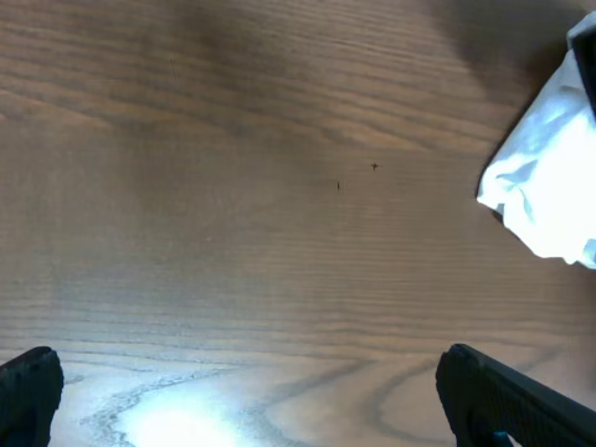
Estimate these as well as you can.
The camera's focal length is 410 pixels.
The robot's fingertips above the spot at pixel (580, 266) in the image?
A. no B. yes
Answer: A
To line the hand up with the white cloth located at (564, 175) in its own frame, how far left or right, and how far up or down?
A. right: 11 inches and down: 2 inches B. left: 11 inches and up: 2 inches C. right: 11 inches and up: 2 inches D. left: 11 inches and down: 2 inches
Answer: A
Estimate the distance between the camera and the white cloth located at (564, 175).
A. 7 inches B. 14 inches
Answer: B
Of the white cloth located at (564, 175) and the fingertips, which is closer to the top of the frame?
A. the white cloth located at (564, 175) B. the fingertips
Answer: A
